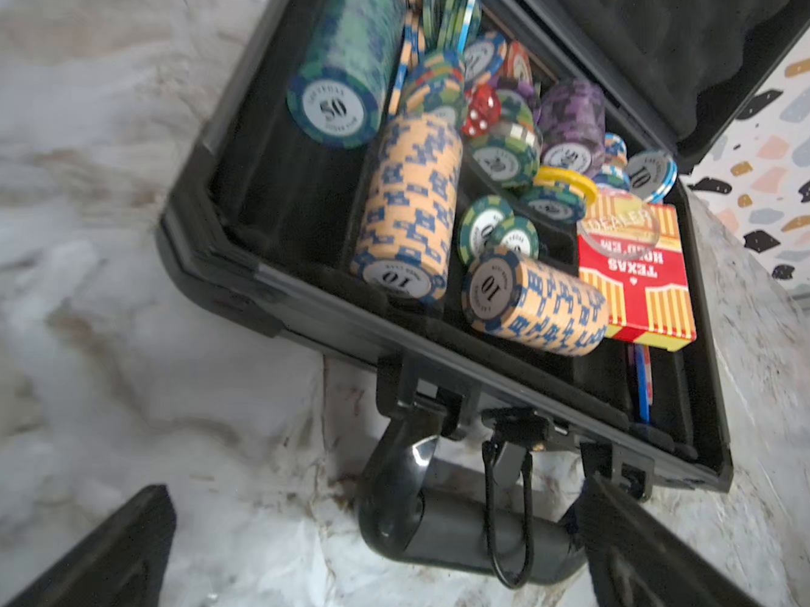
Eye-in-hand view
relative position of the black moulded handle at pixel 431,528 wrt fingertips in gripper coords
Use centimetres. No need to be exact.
right 2 centimeters, then down 5 centimeters, then forward 3 centimeters
